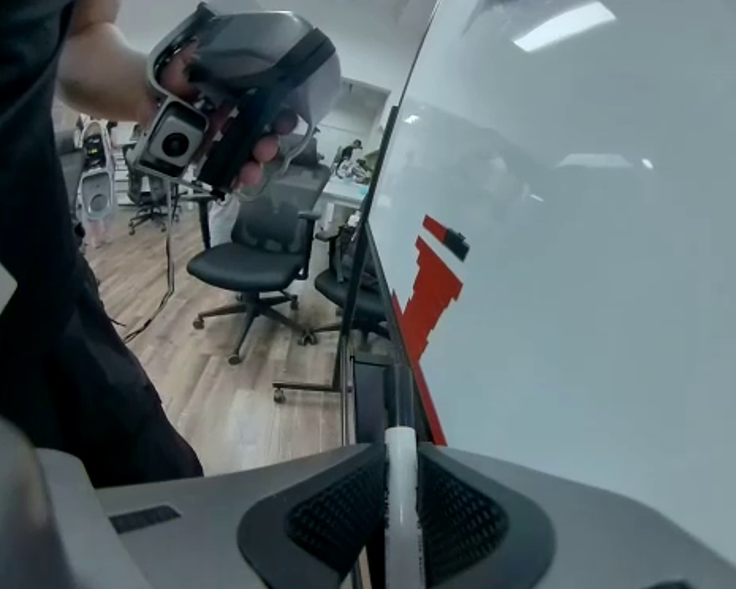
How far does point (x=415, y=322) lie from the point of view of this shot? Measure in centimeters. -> 19.9 cm.
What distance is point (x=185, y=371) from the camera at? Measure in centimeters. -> 108.9 cm.
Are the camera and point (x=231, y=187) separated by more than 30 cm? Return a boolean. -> False
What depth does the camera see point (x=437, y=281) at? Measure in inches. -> 6.8 in.
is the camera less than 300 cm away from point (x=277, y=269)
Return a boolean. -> True
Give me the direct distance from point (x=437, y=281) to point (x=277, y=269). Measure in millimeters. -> 1152 mm.
